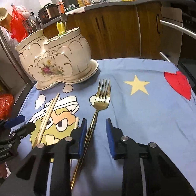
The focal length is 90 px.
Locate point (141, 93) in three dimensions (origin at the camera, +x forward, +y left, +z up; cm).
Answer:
(15.3, -7.8, 0.8)

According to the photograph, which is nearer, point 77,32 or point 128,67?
point 77,32

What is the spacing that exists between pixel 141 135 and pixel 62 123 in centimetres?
13.1

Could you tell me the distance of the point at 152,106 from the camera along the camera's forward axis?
0.132 meters

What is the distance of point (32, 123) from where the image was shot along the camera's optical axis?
0.133 meters

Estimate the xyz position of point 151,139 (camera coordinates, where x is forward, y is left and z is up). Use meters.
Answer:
(0.101, -0.073, -0.056)

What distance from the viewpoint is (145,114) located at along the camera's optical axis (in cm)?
12.7

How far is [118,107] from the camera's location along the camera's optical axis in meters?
0.149

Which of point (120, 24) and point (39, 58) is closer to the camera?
point (39, 58)

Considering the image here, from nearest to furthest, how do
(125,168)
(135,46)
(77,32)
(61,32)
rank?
(125,168)
(77,32)
(61,32)
(135,46)

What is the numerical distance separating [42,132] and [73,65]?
0.469 feet

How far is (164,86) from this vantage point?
14.8 centimetres

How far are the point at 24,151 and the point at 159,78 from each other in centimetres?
32.8

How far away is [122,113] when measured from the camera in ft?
0.458

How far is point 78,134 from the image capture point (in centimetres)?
8.9

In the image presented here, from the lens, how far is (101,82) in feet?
0.638

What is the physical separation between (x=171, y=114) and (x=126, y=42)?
1018 millimetres
